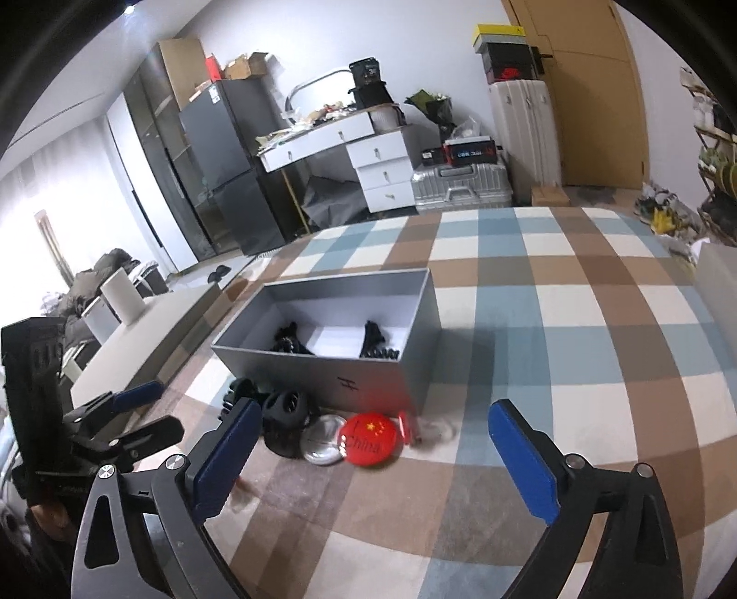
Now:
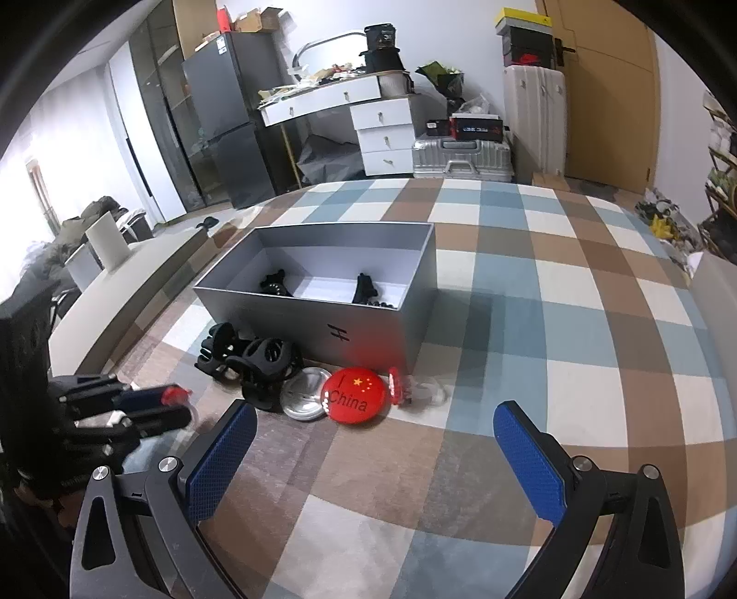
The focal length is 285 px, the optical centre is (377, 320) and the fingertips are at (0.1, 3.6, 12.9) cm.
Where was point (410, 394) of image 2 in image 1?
[419, 434]
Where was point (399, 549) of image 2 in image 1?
[416, 576]
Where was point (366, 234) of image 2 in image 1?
[369, 285]
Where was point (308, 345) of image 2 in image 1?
[322, 395]
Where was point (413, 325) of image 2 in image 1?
[418, 370]
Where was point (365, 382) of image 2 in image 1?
[377, 426]
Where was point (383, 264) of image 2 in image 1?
[388, 311]
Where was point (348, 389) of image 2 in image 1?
[361, 434]
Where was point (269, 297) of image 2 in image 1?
[282, 356]
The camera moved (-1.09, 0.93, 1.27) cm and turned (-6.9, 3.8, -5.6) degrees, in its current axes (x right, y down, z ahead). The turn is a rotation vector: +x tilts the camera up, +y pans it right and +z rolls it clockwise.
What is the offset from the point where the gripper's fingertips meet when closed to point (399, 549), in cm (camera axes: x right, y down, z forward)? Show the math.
Same point in image 1: (416, 576)
Lens distortion: too large to triangulate
Depth ≈ 11.1 cm
Right of the camera ≈ 1.1 cm
Down from the camera ≈ 11.8 cm
Offset = (right, down, depth) − fingertips = (1.1, 11.8, 11.1) − (0.1, 3.6, 12.9) = (1.0, 8.2, -1.8) cm
Between the fingers? no
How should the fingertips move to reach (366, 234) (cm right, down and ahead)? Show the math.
Same point in image 1: (369, 285)
Lens distortion: too large to triangulate
Depth ≈ 22.8 cm
Right of the camera ≈ -0.8 cm
Down from the camera ≈ -7.1 cm
Offset = (right, down, depth) − fingertips = (-0.8, -7.1, 22.8) − (0.1, 3.6, 12.9) = (-0.9, -10.7, 9.9) cm
Between the fingers? no
